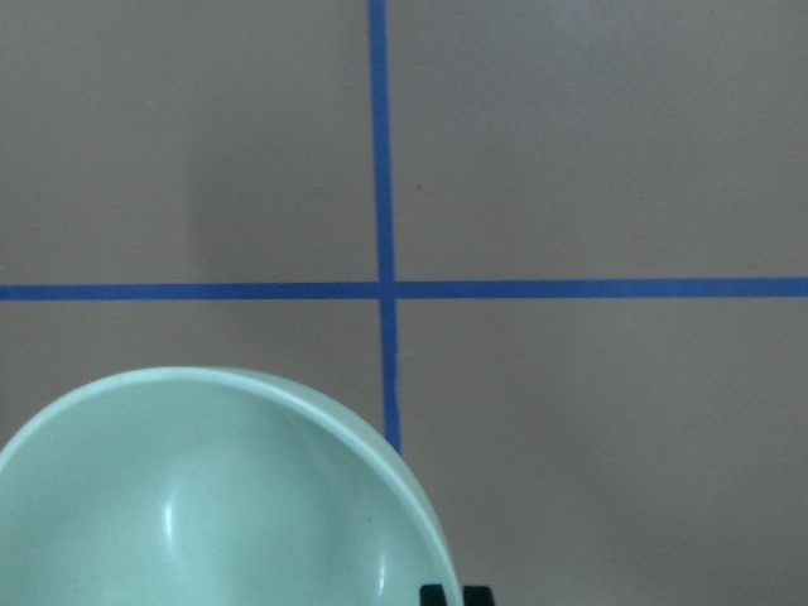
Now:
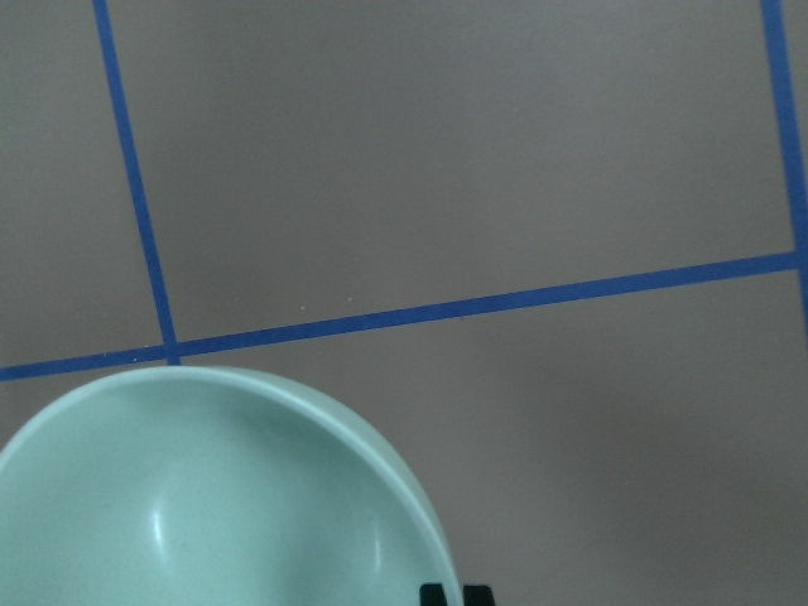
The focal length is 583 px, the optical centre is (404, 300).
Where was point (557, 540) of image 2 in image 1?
hidden
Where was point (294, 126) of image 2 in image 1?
out of view
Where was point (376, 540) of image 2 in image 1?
moved
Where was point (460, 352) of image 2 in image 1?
[124, 327]
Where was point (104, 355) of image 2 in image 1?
out of view
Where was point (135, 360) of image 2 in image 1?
out of view
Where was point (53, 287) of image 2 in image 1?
out of view
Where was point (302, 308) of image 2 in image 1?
out of view
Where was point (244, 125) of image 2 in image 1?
out of view
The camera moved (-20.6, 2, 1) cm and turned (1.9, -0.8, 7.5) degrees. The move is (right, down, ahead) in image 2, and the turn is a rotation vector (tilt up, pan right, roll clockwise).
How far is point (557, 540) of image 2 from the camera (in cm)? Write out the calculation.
Match in image 1: hidden, so can't triangulate
Depth by eye ≈ 36.7 cm
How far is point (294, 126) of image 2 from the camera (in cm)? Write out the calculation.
Match in image 1: out of view, so can't triangulate
Depth by eye ≈ 37.3 cm
